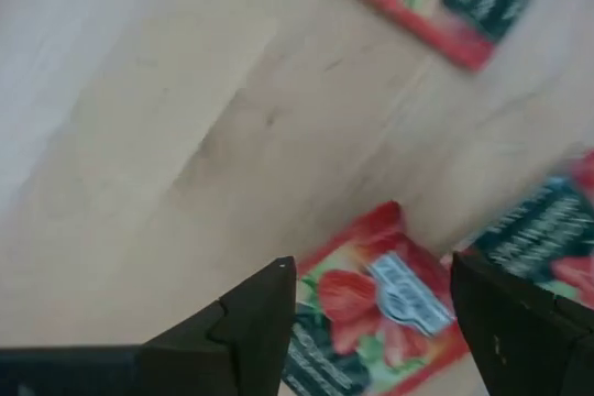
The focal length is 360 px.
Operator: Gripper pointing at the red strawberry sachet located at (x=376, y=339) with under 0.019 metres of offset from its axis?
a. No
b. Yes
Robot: a. No
